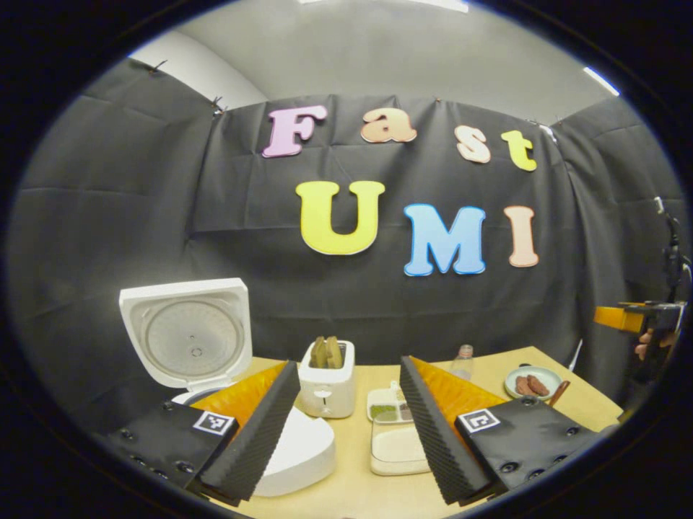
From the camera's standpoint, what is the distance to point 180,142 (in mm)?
735

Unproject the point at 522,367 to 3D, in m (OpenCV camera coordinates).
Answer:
(0.665, 0.455, 0.581)

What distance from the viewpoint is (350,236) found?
91.8cm

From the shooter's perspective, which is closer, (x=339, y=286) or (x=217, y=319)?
(x=217, y=319)

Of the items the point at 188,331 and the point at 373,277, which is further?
the point at 373,277

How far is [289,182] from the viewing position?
92.0 centimetres

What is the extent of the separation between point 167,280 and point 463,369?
1.119 metres

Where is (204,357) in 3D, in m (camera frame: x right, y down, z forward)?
(-0.303, 0.236, 0.381)

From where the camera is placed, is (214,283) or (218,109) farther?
(218,109)

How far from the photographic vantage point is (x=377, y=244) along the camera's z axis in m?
0.915

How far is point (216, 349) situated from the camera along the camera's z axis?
1.317 ft

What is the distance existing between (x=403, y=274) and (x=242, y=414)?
34.98 inches

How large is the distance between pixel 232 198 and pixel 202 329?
0.759 metres

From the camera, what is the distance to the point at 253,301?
0.934 meters

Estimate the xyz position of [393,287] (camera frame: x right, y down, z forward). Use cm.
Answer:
(19.0, 13.2, 92.0)

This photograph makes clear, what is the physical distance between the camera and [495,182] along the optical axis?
34.15 inches

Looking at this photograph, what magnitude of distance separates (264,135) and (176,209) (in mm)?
571

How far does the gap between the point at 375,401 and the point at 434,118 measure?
134.3 cm

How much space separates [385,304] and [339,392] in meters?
0.509

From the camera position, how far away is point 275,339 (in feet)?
3.110

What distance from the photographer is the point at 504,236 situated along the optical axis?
87.2cm
